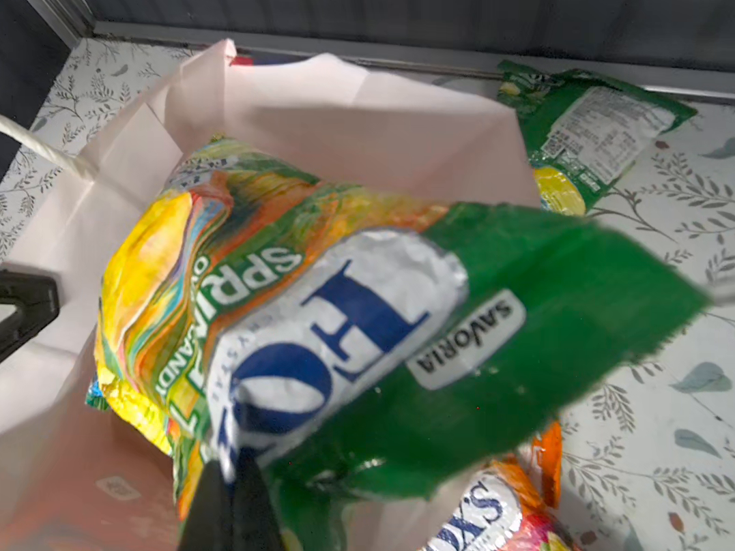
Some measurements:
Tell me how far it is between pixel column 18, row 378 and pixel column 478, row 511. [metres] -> The distance is about 0.293 m.
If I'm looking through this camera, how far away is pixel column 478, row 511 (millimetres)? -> Somewhere near 342 mm.
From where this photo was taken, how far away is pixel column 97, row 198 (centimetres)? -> It's roughly 15.0 cm from the lens.
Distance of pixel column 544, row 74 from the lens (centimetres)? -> It's 43.1 cm away.
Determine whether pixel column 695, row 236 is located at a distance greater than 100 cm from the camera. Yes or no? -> No.
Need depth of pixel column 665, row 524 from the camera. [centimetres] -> 36.9 cm, roughly.
